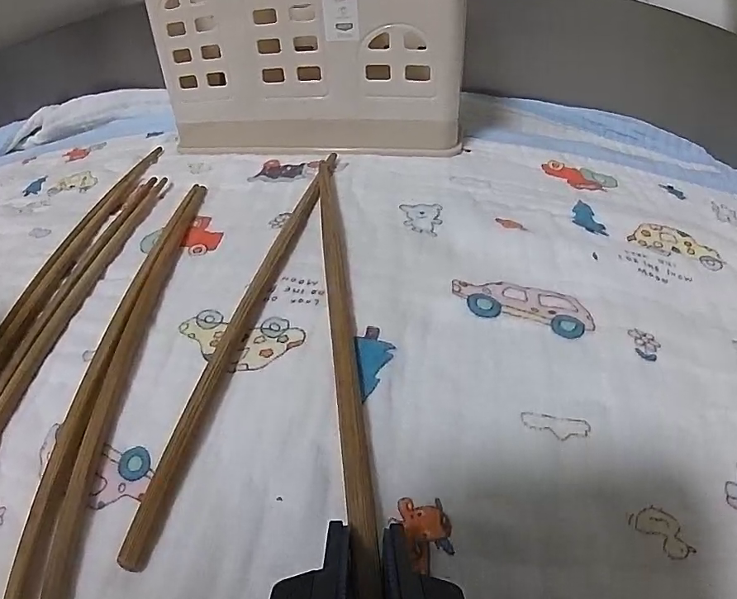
From the viewpoint of this photo, pixel (661, 572) is 10.7 cm away.
From the viewpoint of this photo, pixel (116, 5) is 36.5 cm away.
From the viewpoint of this photo, pixel (343, 66) is 27.6 cm away.
From the viewpoint of this photo, pixel (37, 482) is 13.7 cm away.
From the viewpoint of this photo, pixel (422, 326) is 18.3 cm away.
From the viewpoint of this photo, pixel (497, 130) is 34.0 cm away.
